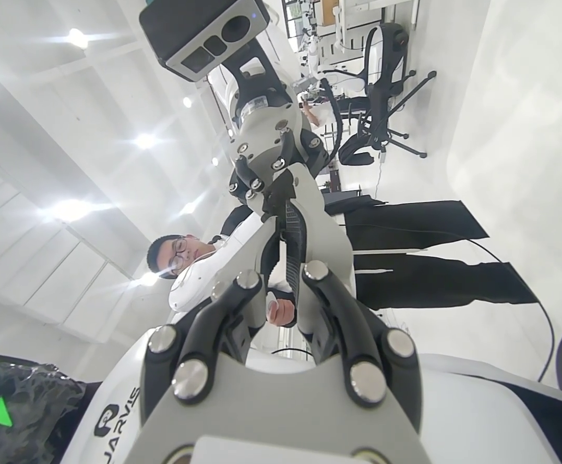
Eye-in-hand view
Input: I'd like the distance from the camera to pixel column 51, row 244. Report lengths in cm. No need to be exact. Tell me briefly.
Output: Maybe 354 centimetres.
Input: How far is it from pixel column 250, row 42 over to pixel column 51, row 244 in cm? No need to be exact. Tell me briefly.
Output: Straight line: 482 centimetres.
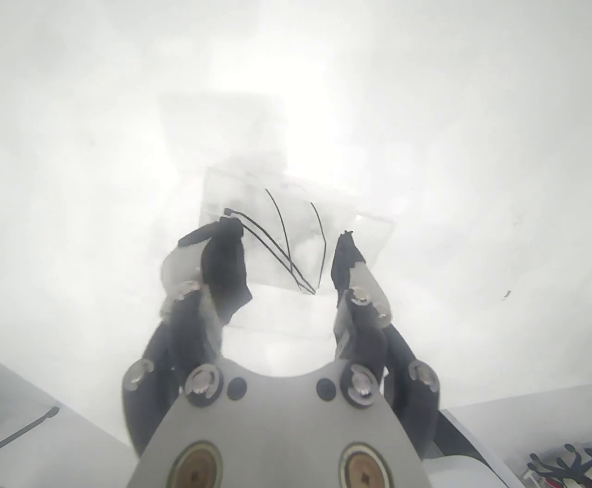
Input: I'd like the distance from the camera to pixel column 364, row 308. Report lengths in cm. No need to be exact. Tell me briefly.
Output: Maybe 8 centimetres.
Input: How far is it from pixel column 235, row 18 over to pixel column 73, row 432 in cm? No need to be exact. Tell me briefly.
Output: Straight line: 256 centimetres.
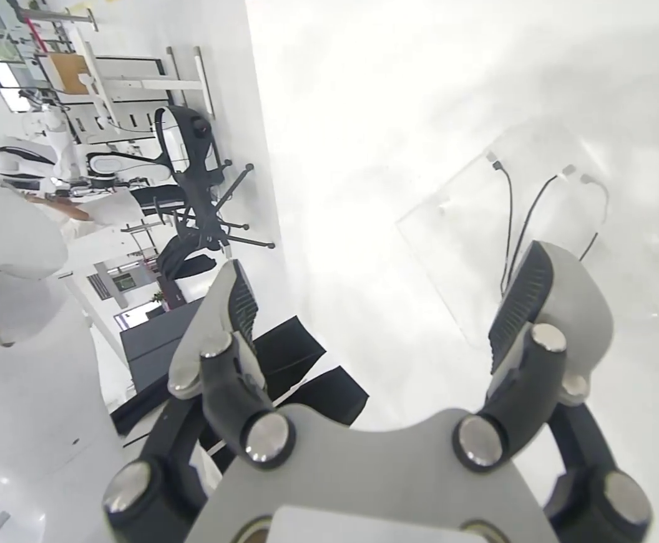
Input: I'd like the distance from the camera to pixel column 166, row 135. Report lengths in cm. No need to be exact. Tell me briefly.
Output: Maybe 244 centimetres.
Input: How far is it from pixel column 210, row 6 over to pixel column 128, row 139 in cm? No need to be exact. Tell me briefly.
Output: Straight line: 157 centimetres.
